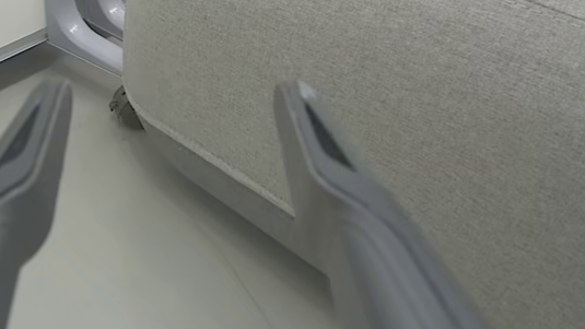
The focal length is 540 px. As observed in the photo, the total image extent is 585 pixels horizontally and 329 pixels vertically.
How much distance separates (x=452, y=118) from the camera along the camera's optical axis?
335 mm

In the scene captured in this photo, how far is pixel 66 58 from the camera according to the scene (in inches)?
28.95

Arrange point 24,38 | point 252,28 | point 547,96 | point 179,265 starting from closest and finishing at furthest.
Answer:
point 547,96 < point 252,28 < point 179,265 < point 24,38

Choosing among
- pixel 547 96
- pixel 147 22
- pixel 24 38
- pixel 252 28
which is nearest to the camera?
pixel 547 96

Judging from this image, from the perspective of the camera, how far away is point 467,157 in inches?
13.45

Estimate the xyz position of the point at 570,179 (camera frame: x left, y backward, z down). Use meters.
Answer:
(-0.145, -0.318, 0.006)

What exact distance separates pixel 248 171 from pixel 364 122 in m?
0.127

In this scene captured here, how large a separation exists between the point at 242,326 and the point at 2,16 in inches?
17.50

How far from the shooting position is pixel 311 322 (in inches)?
20.75

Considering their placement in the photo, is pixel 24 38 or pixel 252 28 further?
pixel 24 38

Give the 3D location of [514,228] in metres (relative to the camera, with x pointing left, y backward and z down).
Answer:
(-0.126, -0.348, 0.035)

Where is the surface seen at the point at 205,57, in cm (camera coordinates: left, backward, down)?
(6.9, -41.9, -8.5)

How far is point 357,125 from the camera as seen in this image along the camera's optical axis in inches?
14.57

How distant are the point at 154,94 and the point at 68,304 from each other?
205mm

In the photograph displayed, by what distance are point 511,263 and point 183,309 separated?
28.1cm

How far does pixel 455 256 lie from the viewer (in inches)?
15.02

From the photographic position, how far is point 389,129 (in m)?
0.360

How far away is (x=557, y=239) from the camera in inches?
13.30

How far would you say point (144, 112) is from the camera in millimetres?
501

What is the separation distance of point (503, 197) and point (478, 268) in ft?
0.189

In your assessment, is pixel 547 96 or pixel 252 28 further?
pixel 252 28
